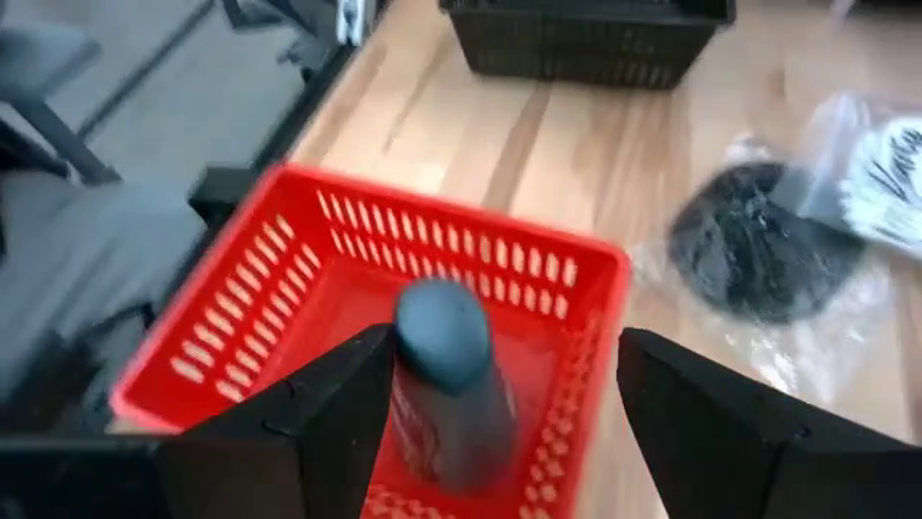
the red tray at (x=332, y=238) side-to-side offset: left by 7 centimetres
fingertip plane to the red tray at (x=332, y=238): 12 centimetres
